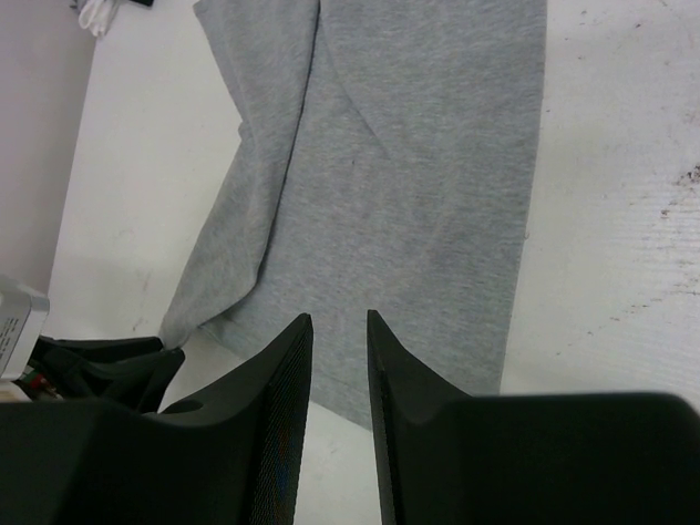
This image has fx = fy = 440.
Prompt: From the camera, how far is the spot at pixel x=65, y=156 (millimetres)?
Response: 682 millimetres

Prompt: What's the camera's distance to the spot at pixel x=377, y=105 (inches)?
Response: 11.1 inches

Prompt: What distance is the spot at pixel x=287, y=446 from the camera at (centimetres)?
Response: 9.9 centimetres

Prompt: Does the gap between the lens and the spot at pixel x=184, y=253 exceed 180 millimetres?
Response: Yes

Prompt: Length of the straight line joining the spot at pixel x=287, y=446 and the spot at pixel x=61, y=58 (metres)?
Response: 0.796 metres

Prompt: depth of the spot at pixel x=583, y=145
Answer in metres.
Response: 0.204 metres

